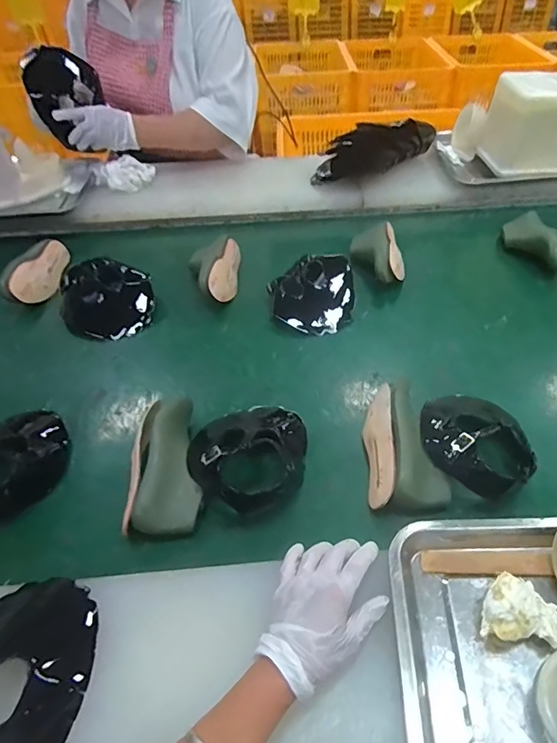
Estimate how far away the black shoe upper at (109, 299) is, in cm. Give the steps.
Edge pixels: (61, 303), (157, 303)
Actual span: about 16.8 cm
Apparent span = 157 - 61 = 96 px
Focal length: about 470 px
Depth = focal length * actual span / apparent span = 470 * 16.8 / 96 = 82.2 cm
